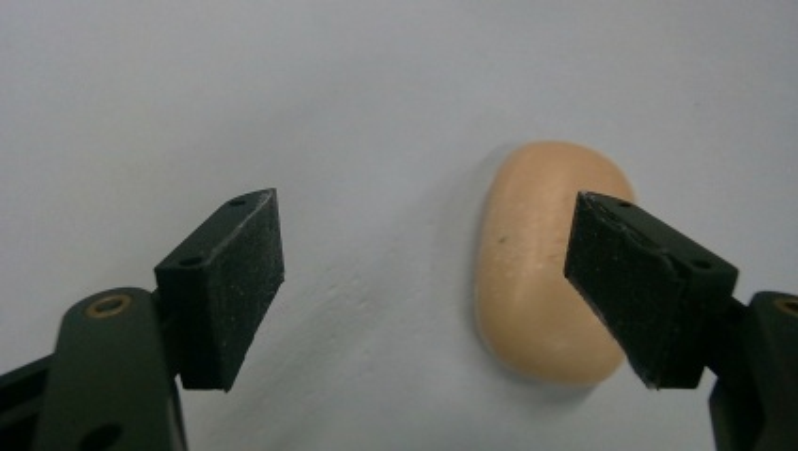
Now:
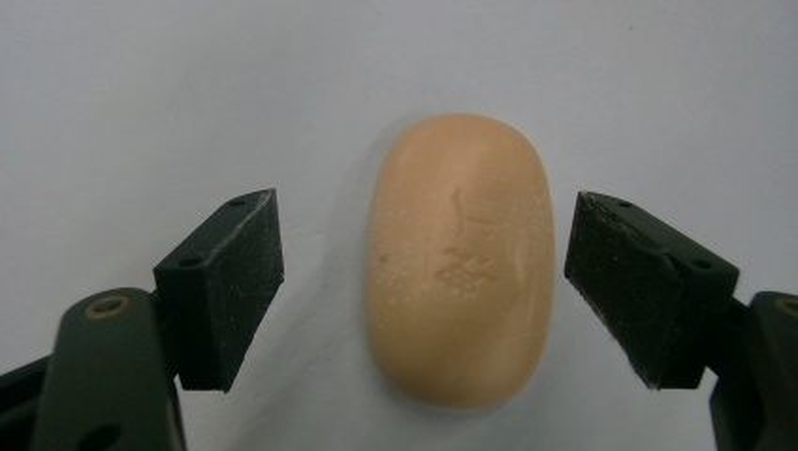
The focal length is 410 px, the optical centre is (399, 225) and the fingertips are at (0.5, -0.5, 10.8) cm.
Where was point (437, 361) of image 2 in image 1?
[545, 331]
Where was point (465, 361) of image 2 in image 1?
[570, 333]
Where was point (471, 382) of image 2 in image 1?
[574, 355]
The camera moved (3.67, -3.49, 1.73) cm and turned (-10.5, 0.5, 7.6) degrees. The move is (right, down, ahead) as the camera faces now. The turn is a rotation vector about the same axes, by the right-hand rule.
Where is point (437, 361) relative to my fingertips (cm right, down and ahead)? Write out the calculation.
Match in image 1: (545, 331)
Lens distortion: small
Corrected for the turn = (545, 331) rotated by (10.5, -0.5, -7.6) degrees = (545, 234)
Shift in y = 234 − 361 = -127 px
Pixels from centre = 234 − 225 = 9 px
Depth = (focal length × move down − pixels from centre × move ahead) / shift = (410 × (-3.49) − 9 × 1.73) / (-127) = (-1430.9 − 15.57) / (-127) = -1446.47 / (-127) = 11.4 cm
Right of the camera = (x − centre x) × depth / focal length = (437 − 399) × 11.4 / 410 = 1.1 cm
Down from the camera = (y − centre y) × depth / focal length = (361 − 225) × 11.4 / 410 = 3.8 cm
From the fingertips = (right, down, depth) − fingertips = (1.1, 3.8, 11.4) − (0.5, -0.5, 10.8) = (0.6, 4.3, 0.6) cm
Is that point where the fingertips would close? no
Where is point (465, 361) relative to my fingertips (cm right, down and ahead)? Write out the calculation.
Match in image 1: (570, 333)
Lens distortion: small
Corrected for the turn = (570, 333) rotated by (10.5, -0.5, -7.6) degrees = (569, 233)
Shift in y = 233 − 361 = -128 px
Pixels from centre = 233 − 225 = 8 px
Depth = (focal length × move down − pixels from centre × move ahead) / shift = (410 × (-3.49) − 8 × 1.73) / (-128) = (-1430.9 − 13.84) / (-128) = -1444.74 / (-128) = 11.3 cm
Right of the camera = (x − centre x) × depth / focal length = (465 − 399) × 11.3 / 410 = 1.8 cm
Down from the camera = (y − centre y) × depth / focal length = (361 − 225) × 11.3 / 410 = 3.7 cm
From the fingertips = (right, down, depth) − fingertips = (1.8, 3.7, 11.3) − (0.5, -0.5, 10.8) = (1.3, 4.2, 0.5) cm
Is that point where the fingertips would close? no
